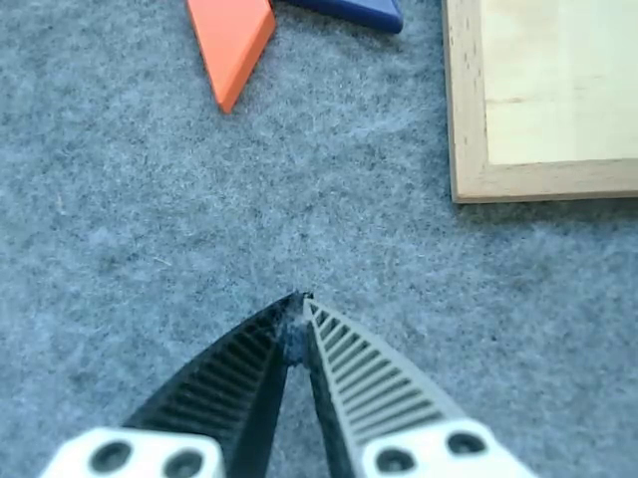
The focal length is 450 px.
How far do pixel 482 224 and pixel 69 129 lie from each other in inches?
5.31

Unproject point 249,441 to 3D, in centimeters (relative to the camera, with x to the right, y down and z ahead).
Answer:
(-1.3, 3.9, 8.6)

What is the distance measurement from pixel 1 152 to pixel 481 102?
15.5 centimetres

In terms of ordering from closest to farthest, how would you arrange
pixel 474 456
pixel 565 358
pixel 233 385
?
pixel 474 456 → pixel 233 385 → pixel 565 358

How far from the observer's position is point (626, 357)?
4.95 inches

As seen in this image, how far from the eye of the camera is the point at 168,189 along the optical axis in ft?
0.47

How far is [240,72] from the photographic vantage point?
13.9cm

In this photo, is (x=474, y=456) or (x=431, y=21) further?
(x=431, y=21)

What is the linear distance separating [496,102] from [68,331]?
0.15m

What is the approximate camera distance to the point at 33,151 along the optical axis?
0.15 metres

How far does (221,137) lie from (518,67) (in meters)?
0.09

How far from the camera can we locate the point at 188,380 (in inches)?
3.62

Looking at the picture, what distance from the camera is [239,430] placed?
3.22 inches

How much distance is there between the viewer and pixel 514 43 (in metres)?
0.14

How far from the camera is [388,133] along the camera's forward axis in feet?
0.46

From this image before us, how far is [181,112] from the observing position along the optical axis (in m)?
0.15

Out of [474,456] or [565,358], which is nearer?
[474,456]

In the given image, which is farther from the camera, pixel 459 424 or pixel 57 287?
pixel 57 287

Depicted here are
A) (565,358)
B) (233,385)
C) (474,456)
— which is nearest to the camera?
(474,456)

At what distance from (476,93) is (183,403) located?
0.11 meters

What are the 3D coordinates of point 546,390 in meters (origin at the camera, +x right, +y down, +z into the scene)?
(0.064, 0.043, 0.127)

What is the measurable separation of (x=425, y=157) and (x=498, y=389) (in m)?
0.07

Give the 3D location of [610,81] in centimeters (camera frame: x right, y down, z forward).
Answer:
(8.5, -4.6, 13.2)
